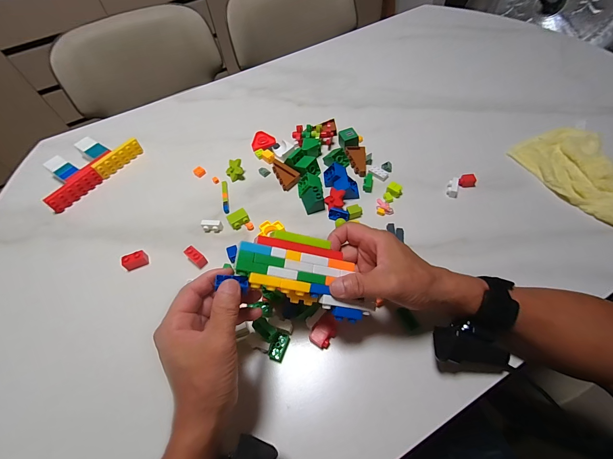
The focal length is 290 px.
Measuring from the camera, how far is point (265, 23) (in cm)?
100.5

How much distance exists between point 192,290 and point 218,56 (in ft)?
3.298

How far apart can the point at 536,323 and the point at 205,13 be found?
2069 millimetres

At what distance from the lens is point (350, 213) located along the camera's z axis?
18.60 inches

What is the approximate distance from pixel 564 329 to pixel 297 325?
0.291m

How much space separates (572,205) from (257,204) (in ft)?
1.655

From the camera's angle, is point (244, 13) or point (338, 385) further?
point (244, 13)

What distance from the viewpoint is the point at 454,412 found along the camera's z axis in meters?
0.328

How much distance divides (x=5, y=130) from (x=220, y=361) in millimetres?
2082

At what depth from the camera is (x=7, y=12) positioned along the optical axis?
133.5 centimetres

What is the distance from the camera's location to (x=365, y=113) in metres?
0.625

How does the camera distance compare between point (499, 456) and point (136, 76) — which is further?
point (136, 76)

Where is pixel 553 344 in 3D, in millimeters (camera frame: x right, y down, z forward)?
(259, 121, 308)

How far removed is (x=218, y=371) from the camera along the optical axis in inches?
9.49

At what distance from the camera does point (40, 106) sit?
1596 millimetres

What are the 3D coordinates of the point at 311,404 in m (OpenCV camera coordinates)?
(0.006, 0.205, 0.342)

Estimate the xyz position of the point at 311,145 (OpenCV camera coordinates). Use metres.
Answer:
(0.009, -0.156, 0.543)

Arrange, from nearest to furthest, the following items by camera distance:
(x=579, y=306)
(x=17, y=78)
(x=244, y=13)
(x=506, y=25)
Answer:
(x=579, y=306), (x=506, y=25), (x=244, y=13), (x=17, y=78)

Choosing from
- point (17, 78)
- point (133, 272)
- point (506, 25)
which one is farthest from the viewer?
point (17, 78)

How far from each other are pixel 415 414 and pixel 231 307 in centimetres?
24.6

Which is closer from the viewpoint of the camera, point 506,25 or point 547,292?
point 547,292

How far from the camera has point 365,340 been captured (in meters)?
0.372

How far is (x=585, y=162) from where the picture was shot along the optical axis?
490 mm
